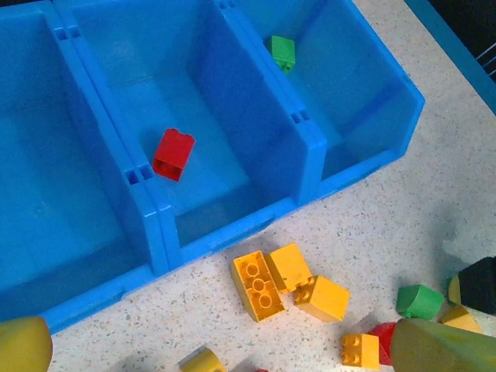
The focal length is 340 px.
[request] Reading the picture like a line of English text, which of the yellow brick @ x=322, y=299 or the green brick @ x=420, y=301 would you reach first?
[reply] the yellow brick
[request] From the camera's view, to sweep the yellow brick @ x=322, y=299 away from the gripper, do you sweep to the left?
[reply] no
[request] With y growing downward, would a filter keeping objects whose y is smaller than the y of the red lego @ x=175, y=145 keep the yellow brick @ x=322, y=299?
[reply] no
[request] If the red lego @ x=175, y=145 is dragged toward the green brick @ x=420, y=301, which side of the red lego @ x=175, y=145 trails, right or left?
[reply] left
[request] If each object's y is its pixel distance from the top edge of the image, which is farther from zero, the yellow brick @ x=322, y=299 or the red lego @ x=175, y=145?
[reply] the yellow brick
